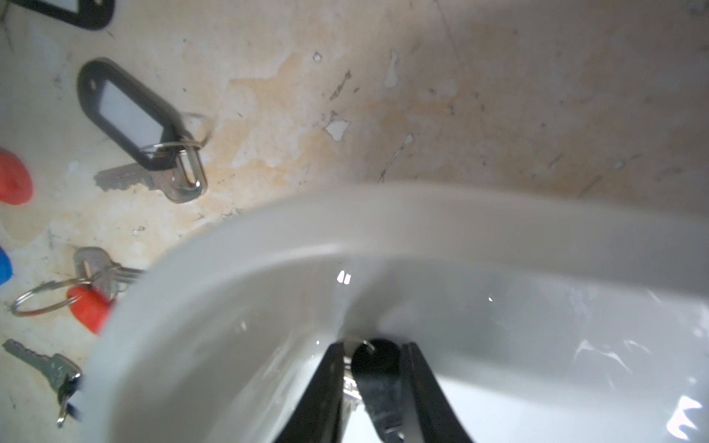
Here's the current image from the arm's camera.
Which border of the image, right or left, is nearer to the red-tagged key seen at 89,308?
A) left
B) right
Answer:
A) left
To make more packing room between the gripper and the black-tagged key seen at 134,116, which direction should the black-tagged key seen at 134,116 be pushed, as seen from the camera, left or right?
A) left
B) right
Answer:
A) left
